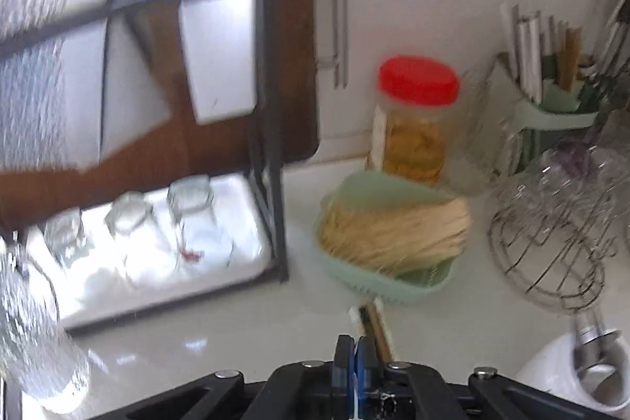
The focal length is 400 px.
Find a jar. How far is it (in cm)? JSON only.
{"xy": [419, 91], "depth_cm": 38.4}
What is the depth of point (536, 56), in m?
0.376
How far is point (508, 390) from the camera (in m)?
0.090
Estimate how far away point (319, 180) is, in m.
0.517
